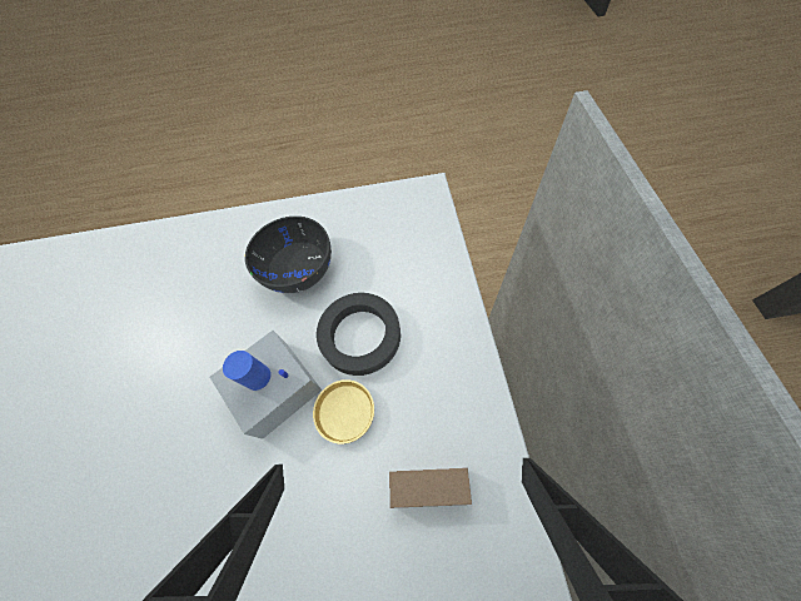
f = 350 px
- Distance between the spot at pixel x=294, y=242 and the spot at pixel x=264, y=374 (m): 0.246
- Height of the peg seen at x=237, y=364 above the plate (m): 0.052
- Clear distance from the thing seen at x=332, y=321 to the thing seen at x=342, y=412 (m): 0.010
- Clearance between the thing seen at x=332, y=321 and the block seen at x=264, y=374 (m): 0.029
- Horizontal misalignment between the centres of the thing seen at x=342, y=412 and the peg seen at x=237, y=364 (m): 0.107
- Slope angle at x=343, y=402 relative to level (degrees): 0
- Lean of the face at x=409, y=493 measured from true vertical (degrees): 90
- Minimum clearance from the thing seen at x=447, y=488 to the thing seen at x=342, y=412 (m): 0.053
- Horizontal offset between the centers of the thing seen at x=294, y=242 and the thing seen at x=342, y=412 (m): 0.243
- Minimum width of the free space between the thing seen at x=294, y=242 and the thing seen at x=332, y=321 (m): 0.042
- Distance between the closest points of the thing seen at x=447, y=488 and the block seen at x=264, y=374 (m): 0.136
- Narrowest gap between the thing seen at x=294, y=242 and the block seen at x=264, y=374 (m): 0.065
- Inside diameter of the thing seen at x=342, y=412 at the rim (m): 0.073
